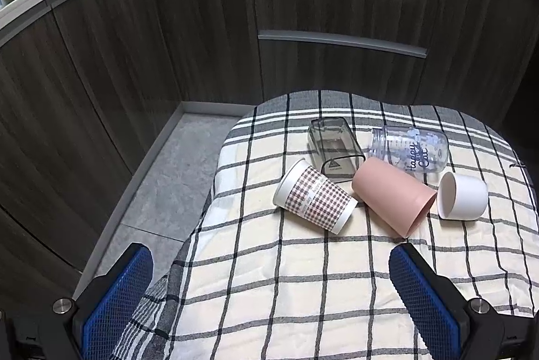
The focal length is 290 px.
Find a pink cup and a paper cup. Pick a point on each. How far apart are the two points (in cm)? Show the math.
Pink cup: at (394, 193), depth ≈ 33.2 cm
Paper cup: at (303, 191), depth ≈ 34.4 cm
Offset across the image ≈ 11.4 cm
Depth offset = 34.4 - 33.2 = 1.2 cm
Total distance = √(offset across the image² + depth offset²) = √(11.4² + 1.2²) = 11.5 cm
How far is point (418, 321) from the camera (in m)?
0.078
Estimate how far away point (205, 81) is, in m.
1.134
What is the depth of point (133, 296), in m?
0.086
